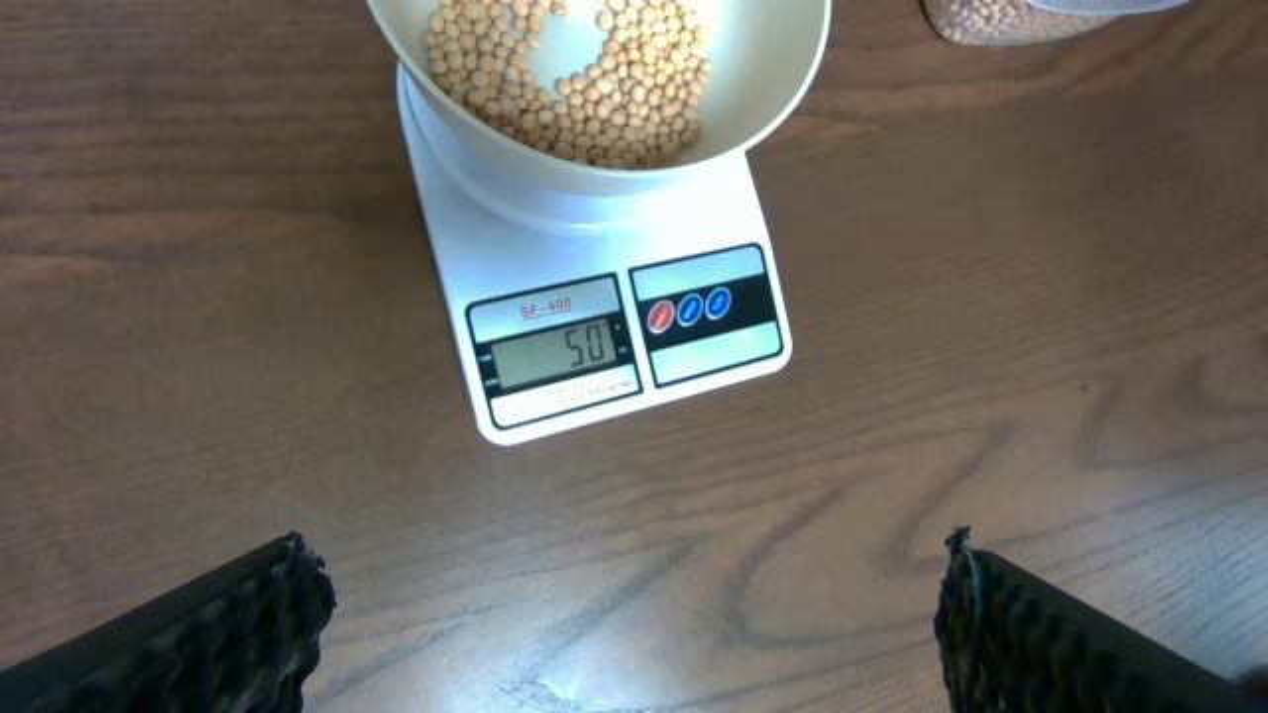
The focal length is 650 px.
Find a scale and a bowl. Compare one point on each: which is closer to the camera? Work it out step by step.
Scale: pixel (615, 296), depth ≈ 28.6 cm
Bowl: pixel (767, 36), depth ≈ 25.5 cm
Depths: 25.5 < 28.6
Closer to the camera: bowl
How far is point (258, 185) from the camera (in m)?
0.271
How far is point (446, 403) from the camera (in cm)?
28.0
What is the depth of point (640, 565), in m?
0.293
